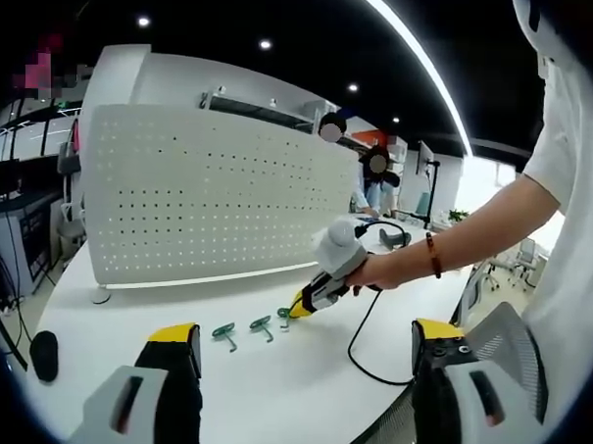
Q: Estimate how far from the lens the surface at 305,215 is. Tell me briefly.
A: Roughly 561 mm.
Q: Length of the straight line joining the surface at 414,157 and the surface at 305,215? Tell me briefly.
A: About 5564 mm apart.
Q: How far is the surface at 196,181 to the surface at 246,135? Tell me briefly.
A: About 141 mm.
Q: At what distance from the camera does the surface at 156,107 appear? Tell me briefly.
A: The camera is 275 mm from the surface at 156,107.
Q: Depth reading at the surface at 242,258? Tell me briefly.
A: 482 mm.
